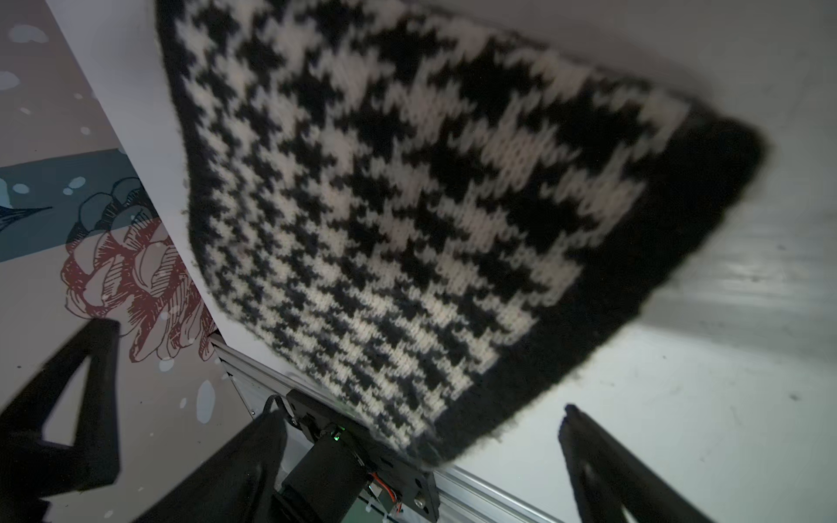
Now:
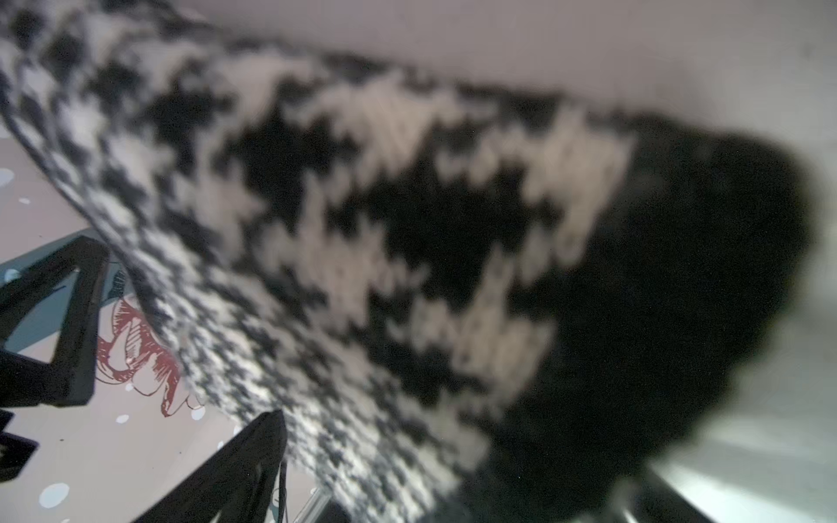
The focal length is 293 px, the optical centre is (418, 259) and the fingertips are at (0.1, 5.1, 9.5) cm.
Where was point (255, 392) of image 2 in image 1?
[314, 301]
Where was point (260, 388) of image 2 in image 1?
[324, 294]
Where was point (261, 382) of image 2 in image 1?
[330, 287]
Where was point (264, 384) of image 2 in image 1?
[332, 290]
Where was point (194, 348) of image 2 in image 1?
[251, 262]
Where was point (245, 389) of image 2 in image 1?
[302, 298]
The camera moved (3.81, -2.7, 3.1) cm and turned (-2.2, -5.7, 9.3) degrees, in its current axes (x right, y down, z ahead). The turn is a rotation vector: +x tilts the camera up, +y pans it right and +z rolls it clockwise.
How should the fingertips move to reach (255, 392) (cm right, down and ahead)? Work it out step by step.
In image 1: (314, 301)
Lens distortion: small
Without the rotation = (314, 301) rotated by (2.2, 5.7, -9.3) degrees = (353, 302)
Disparity in x = 353 - 255 = 98 px
Pixels from centre = 353 - 418 = -65 px
Depth = (focal length × move right - pixels from centre × move ahead) / disparity = (293 × 3.81 - (-65) × 3.1) / 98 = (1116.33 - (-201.5)) / 98 = 1317.83 / 98 = 13.4 cm
Right of the camera ≈ -7.4 cm
Down from the camera ≈ 5.8 cm
Offset = (right, down, depth) - fingertips = (-7.4, 5.8, 13.4) - (0.1, 5.1, 9.5) = (-7.5, 0.7, 3.9) cm
Between the fingers? no
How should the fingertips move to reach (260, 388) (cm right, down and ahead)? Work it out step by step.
In image 1: (324, 294)
Lens distortion: small
Without the rotation = (324, 294) rotated by (2.2, 5.7, -9.3) degrees = (361, 294)
Disparity in x = 361 - 260 = 101 px
Pixels from centre = 361 - 418 = -57 px
Depth = (focal length × move right - pixels from centre × move ahead) / disparity = (293 × 3.81 - (-57) × 3.1) / 101 = (1116.33 - (-176.7)) / 101 = 1293.03 / 101 = 12.8 cm
Right of the camera ≈ -6.9 cm
Down from the camera ≈ 5.3 cm
Offset = (right, down, depth) - fingertips = (-6.9, 5.3, 12.8) - (0.1, 5.1, 9.5) = (-7.0, 0.2, 3.3) cm
Between the fingers? no
